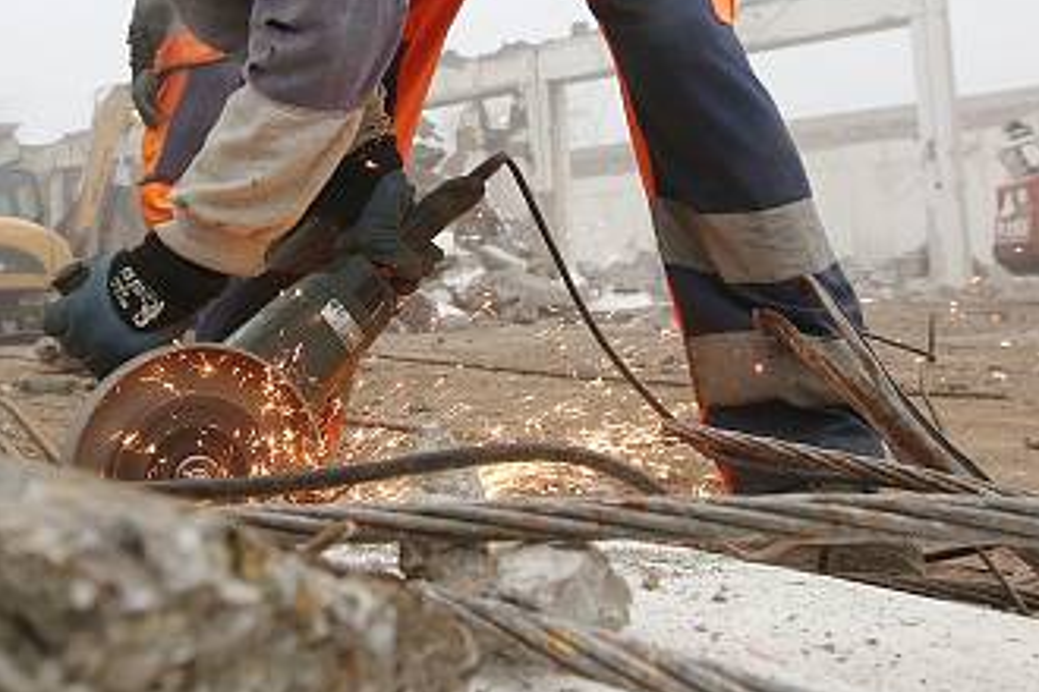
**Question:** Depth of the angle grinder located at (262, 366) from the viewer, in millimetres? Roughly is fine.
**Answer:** 1190

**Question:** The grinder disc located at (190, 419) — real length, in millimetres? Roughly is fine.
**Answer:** 190

